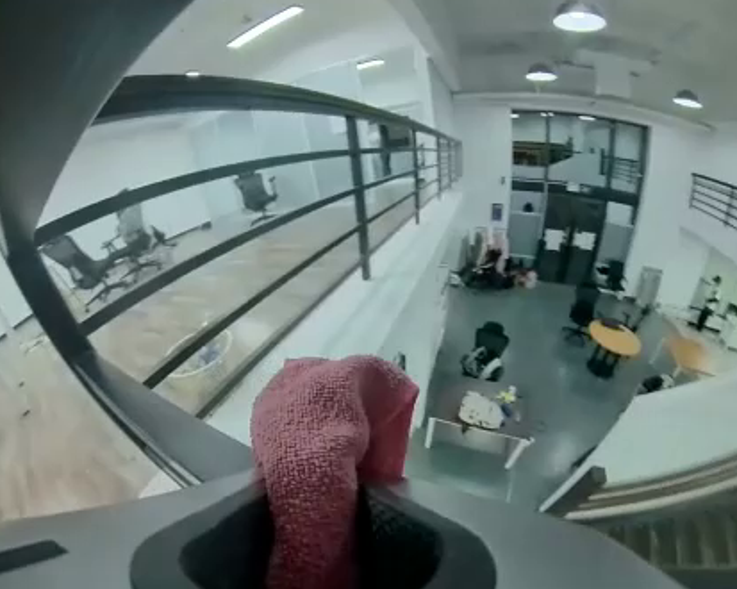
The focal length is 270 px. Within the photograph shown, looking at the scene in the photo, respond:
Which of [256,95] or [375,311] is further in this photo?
[375,311]

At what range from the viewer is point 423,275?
164.3 centimetres

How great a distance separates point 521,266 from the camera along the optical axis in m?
7.601

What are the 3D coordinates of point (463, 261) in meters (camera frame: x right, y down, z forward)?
(2.720, -0.978, 7.838)

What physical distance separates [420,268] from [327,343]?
0.839 meters

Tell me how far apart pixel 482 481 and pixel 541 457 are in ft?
3.240

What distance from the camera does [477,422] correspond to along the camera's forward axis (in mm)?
2833

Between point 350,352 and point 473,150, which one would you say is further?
point 473,150

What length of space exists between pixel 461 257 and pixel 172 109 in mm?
8024

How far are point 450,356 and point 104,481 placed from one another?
17.004 feet

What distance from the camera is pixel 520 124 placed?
239.41 inches

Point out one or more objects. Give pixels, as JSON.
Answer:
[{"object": "red cloth", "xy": [316, 497]}]

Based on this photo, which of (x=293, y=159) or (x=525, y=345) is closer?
(x=293, y=159)

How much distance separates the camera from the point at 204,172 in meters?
0.549

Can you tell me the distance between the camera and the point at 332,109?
3.353ft

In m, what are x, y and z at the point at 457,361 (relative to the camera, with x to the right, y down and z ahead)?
(1.683, 1.198, 4.897)

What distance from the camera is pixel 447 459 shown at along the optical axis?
3.136 metres

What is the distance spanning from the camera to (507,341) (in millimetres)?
3846
